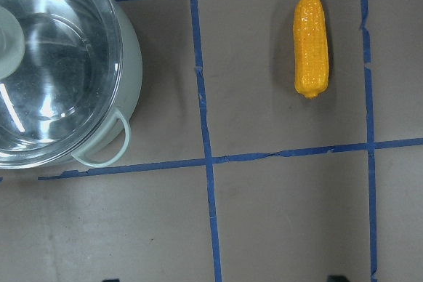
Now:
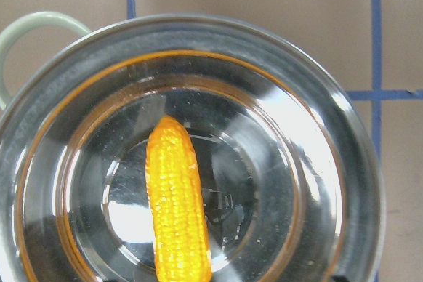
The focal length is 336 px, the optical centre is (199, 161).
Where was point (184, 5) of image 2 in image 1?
out of view
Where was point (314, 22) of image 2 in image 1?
out of view
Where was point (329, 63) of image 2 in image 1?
out of view
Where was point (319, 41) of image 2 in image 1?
out of view
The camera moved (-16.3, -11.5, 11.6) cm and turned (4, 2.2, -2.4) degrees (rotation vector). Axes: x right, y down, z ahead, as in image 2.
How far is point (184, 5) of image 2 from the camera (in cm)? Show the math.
Match in image 1: out of view, so can't triangulate
Depth by eye ≈ 34.3 cm
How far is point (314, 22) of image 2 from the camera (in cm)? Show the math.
Match in image 1: out of view, so can't triangulate
Depth by eye ≈ 34.3 cm
